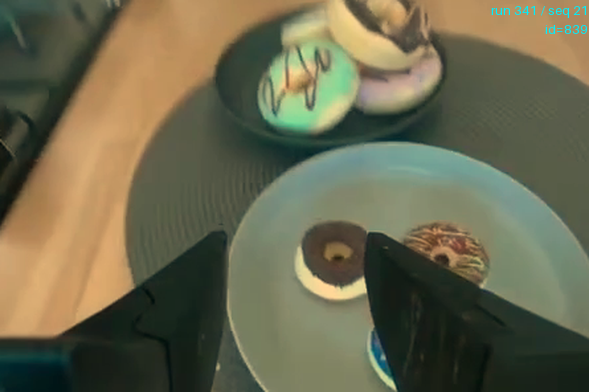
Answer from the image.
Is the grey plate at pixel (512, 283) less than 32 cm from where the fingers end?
yes
